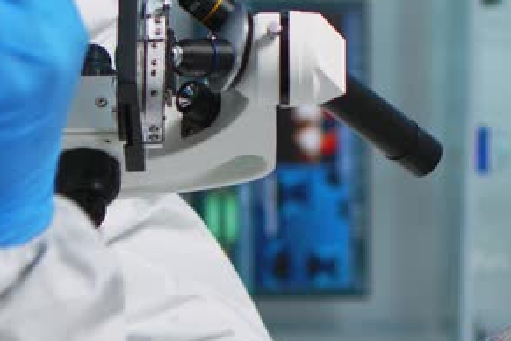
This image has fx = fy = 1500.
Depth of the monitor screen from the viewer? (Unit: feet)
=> 6.8
